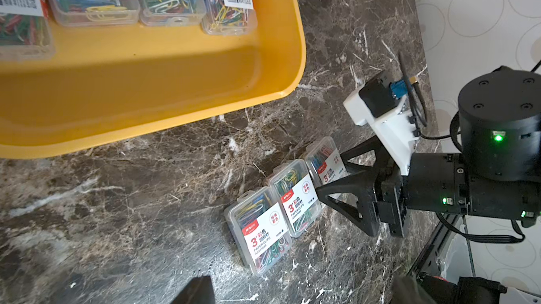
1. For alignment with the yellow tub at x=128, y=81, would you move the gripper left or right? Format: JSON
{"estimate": "left"}
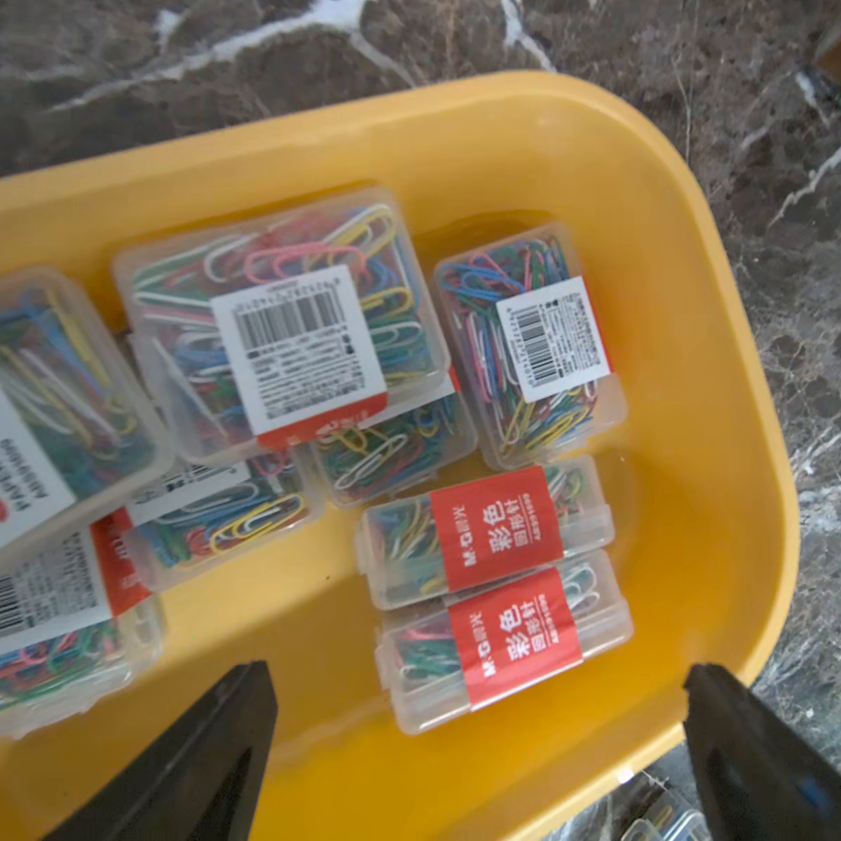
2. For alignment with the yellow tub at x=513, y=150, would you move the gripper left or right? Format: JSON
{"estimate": "right"}
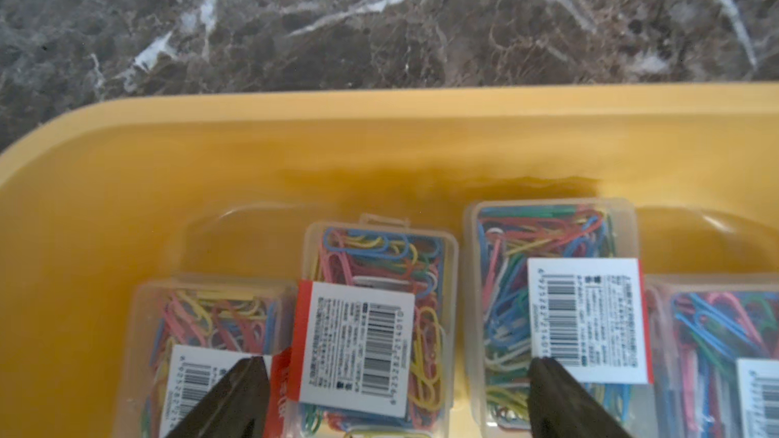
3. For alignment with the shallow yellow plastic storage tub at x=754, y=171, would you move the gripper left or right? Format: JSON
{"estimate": "right"}
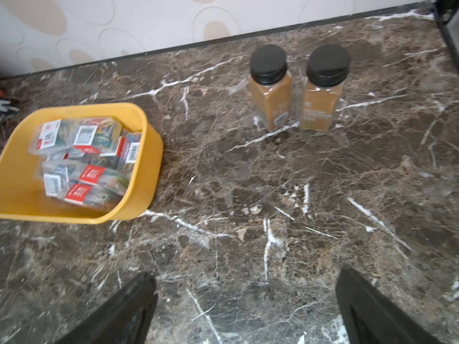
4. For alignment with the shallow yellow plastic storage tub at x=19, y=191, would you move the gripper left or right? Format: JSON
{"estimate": "left"}
